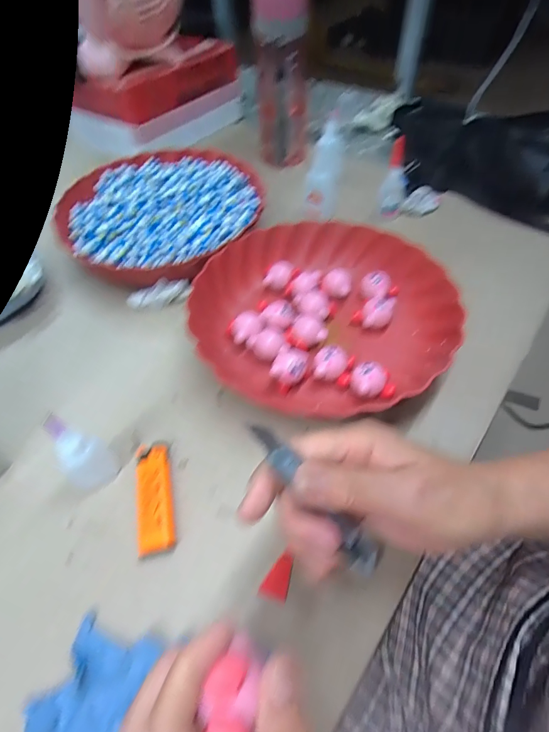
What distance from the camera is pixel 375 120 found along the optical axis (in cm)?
69.2

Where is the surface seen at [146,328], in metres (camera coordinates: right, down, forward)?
(-0.138, -0.041, 0.420)

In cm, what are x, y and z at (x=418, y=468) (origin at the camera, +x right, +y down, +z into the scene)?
(7.1, 5.0, 19.1)

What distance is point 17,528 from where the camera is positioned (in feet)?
0.940

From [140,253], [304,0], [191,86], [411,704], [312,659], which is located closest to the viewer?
[312,659]

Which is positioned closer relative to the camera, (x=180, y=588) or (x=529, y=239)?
(x=180, y=588)

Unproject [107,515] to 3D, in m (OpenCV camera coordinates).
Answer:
(-0.125, 0.112, 0.291)

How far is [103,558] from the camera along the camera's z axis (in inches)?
10.73

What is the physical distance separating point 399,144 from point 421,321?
216 mm

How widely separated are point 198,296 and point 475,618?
352 millimetres

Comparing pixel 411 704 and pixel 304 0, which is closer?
pixel 411 704

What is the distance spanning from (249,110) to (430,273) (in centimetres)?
60.3

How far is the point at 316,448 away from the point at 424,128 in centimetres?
61.9

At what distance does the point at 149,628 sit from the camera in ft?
0.798

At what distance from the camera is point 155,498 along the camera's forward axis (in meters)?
0.287

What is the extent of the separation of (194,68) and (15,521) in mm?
752

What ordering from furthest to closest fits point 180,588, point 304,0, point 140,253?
point 304,0 → point 140,253 → point 180,588

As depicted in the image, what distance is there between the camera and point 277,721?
14.8cm

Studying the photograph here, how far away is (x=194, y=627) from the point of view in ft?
0.810

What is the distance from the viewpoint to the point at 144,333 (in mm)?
418

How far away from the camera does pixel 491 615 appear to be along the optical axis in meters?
0.281

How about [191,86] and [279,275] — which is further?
[191,86]

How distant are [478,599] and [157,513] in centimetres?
25.7
